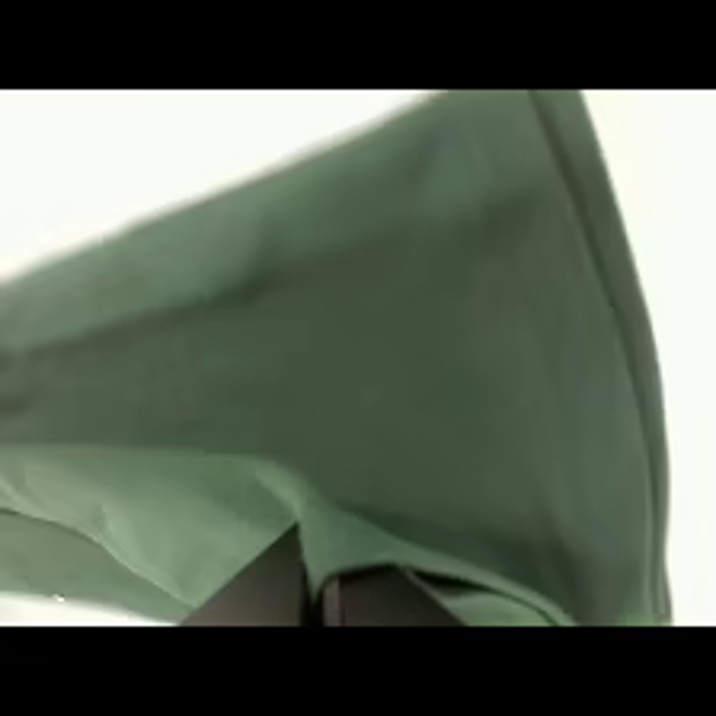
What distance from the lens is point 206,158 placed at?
26.3 cm

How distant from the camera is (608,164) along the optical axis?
186 millimetres

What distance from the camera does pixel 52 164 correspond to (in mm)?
315

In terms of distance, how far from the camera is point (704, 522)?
0.650 feet

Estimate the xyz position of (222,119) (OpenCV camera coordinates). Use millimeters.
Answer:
(-31, -96, 253)

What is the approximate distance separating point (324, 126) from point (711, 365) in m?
0.131

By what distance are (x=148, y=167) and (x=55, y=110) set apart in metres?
0.058

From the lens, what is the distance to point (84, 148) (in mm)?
301

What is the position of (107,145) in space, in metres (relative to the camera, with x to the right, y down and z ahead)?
(-0.081, -0.101, 0.292)

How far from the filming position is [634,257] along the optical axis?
0.189m

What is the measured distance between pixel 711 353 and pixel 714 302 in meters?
0.013

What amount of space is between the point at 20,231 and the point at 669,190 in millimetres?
275

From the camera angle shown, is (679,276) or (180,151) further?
(180,151)

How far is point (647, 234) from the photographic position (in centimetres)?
18.6

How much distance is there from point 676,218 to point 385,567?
0.367ft

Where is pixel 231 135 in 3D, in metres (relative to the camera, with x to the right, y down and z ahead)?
(-0.027, -0.090, 0.253)

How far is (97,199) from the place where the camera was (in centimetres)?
30.5

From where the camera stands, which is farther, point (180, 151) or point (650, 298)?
point (180, 151)

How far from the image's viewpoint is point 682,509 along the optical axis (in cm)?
20.1

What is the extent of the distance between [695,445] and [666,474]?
12 mm
